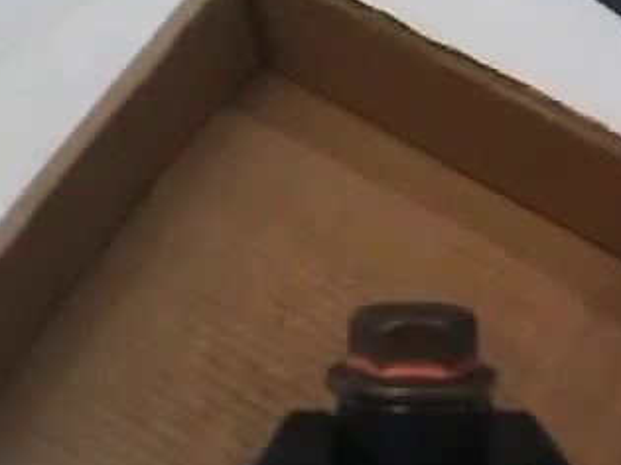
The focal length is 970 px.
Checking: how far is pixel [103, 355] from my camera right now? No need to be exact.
9 inches.
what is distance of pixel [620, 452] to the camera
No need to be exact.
9 inches.
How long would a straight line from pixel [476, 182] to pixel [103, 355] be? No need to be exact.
4 inches.
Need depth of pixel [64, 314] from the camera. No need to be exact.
10 inches.
